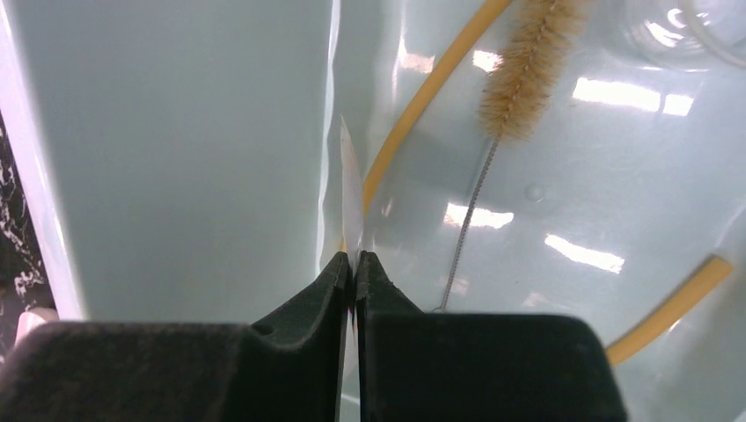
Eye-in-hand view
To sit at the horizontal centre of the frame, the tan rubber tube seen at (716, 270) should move left.
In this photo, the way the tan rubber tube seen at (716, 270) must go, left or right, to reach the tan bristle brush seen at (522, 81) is left.
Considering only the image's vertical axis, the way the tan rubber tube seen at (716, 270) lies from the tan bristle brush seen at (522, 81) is down.
